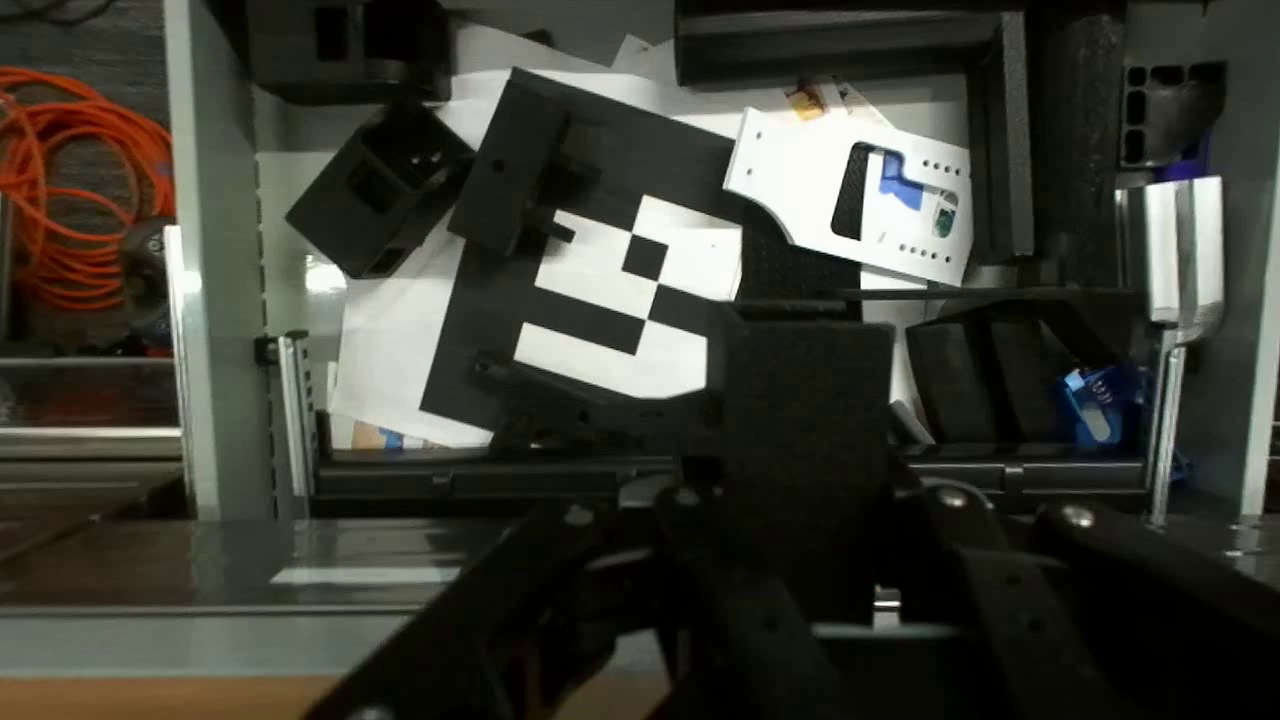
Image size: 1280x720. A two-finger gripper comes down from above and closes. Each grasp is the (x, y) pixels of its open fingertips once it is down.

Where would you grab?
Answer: [[509, 267], [577, 107]]

